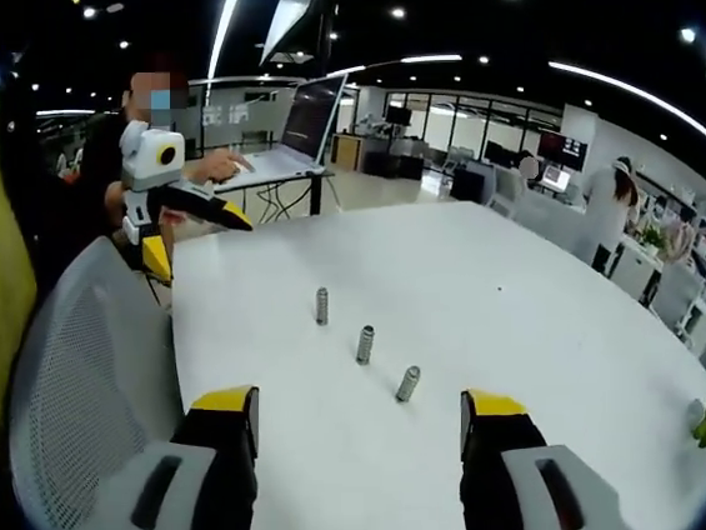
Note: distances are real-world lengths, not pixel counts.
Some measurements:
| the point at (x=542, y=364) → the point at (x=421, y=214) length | 63 centimetres |
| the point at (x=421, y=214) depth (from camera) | 86 centimetres |
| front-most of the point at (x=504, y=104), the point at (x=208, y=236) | The point at (x=208, y=236) |
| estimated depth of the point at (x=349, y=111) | 537 centimetres |
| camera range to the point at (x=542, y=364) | 32 centimetres |
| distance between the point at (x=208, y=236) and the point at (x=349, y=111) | 592 centimetres |
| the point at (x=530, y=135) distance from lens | 440 centimetres |
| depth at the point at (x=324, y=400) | 26 centimetres |
